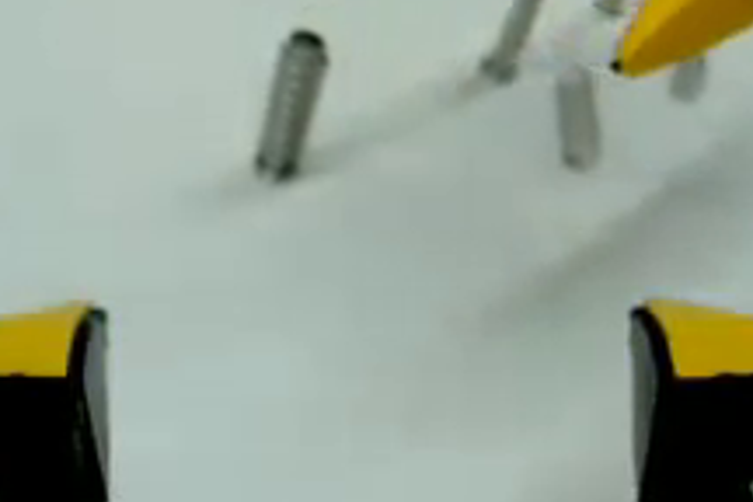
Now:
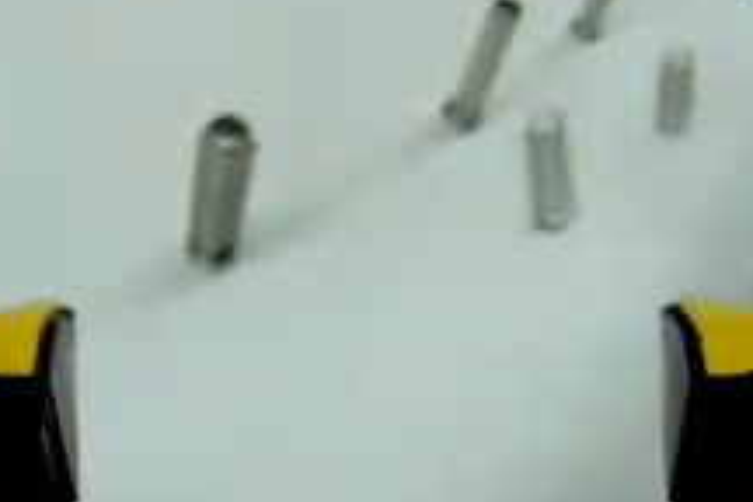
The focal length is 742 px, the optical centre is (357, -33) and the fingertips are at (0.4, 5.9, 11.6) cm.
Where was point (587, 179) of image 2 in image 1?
[612, 128]
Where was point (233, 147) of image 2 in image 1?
[309, 59]
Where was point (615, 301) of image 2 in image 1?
[638, 244]
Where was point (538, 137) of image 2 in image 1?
[567, 90]
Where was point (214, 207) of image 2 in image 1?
[285, 120]
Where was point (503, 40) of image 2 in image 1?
out of view
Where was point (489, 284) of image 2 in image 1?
[524, 223]
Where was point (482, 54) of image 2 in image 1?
[518, 13]
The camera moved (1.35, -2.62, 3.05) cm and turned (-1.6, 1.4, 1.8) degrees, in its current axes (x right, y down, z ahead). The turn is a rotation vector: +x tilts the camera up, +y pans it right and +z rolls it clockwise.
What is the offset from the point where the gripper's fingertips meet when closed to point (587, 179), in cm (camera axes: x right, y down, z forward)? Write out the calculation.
In image 1: (612, 128)
Lens distortion: large, but it has little effect on this depth
Corrected for the turn = (612, 128) rotated by (1.6, -1.4, -1.8) degrees = (595, 98)
Disparity in y = 98 − 179 = -81 px
Pixels from centre = 98 − (-33) = 131 px
Depth = (focal length × move down − pixels from centre × move ahead) ÷ disparity = (742 × (-2.62) − 131 × 3.05) ÷ (-81) = (-1944.04 − 399.55) ÷ (-81) = -2343.59 ÷ (-81) = 28.9 cm
Right of the camera ≈ 9.5 cm
Down from the camera ≈ 8.8 cm
From the fingertips = (right, down, depth) − fingertips = (9.5, 8.8, 28.9) − (0.4, 5.9, 11.6) = (9.1, 2.9, 17.3) cm
Would the fingertips close on that exact spot? no
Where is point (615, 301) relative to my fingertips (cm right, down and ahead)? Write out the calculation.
In image 1: (638, 244)
Lens distortion: too large to triangulate
Depth by eye ≈ 23.2 cm
Right of the camera ≈ 9.1 cm
Down from the camera ≈ 11.8 cm
From the fingertips = (right, down, depth) − fingertips = (9.1, 11.8, 23.2) − (0.4, 5.9, 11.6) = (8.7, 5.9, 11.6) cm
Would the fingertips close on that exact spot? no
